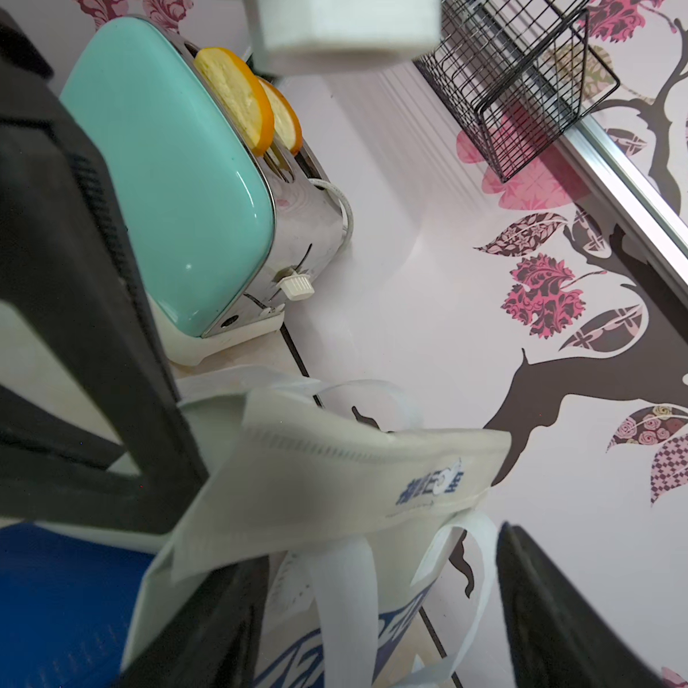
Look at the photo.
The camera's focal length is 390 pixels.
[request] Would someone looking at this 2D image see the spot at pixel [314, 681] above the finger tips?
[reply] no
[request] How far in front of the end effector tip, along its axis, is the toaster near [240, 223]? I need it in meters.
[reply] 0.26 meters
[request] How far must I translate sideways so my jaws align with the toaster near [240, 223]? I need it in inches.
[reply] 5 inches left
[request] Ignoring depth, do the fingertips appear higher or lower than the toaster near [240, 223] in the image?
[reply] lower
